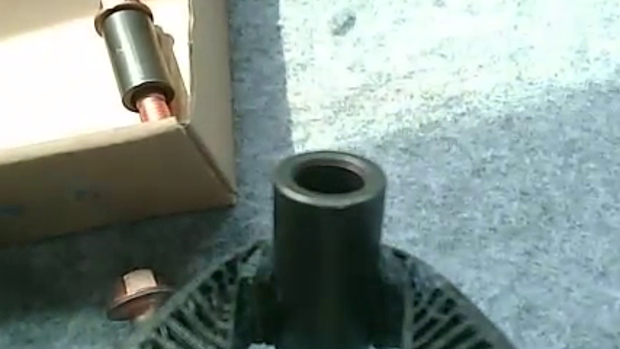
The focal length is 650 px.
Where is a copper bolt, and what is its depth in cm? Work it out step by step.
Position in the image: (138, 294)
Endpoints: (113, 319), (155, 277)
Size in pixels = √((155 - 113)² + (319 - 277)²) = 59 px
True size ≈ 1.8 cm
Depth = focal length · true size / size in pixels = 650 · 1.8 / 59 = 19.8 cm
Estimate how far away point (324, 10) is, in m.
0.25
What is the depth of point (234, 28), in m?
0.25
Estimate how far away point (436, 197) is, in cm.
21.0
